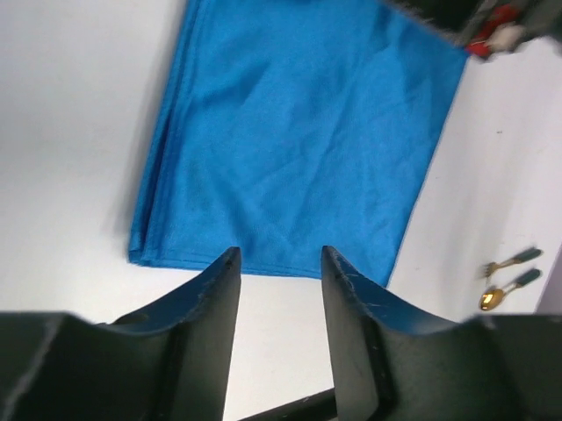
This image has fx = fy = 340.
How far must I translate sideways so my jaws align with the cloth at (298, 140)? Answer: 1.5 centimetres right, more or less.
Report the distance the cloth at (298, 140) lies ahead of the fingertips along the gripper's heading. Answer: Close to 11.0 centimetres.
